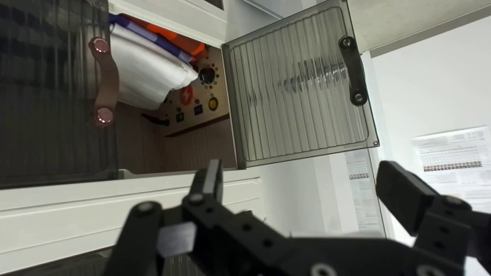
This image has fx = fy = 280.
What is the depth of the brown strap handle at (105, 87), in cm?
30.3
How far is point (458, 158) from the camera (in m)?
2.488
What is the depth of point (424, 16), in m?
2.498
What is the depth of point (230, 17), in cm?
47.2
